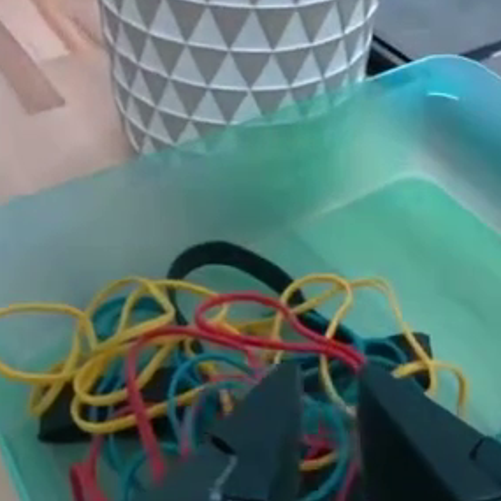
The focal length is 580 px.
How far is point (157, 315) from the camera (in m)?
0.231
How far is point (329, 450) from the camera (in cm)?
18.1
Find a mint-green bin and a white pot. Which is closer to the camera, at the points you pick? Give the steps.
Mint-green bin: pixel (421, 183), depth ≈ 31.8 cm
White pot: pixel (229, 51), depth ≈ 22.6 cm
Compare the depths: 22.6 < 31.8
Answer: white pot
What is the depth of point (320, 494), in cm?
17.2
